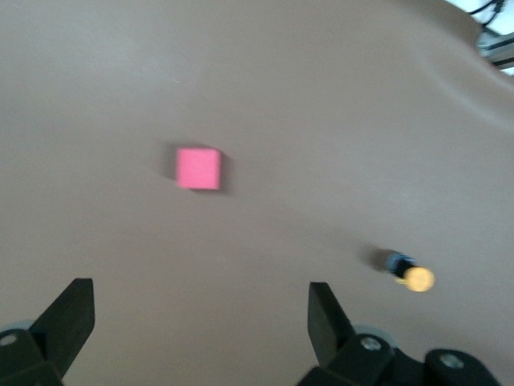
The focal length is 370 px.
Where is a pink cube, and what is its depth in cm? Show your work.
Pixel: (197, 164)
Endpoints: (176, 168), (219, 168)
Apparent size = 219 - 176 = 43 px
Physical size ≈ 6.6 cm
Depth = focal length × physical size / apparent size = 370 × 6.6 / 43 = 56.8 cm
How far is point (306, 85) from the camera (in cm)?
60.6
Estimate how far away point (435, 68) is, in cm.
59.9
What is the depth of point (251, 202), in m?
0.623
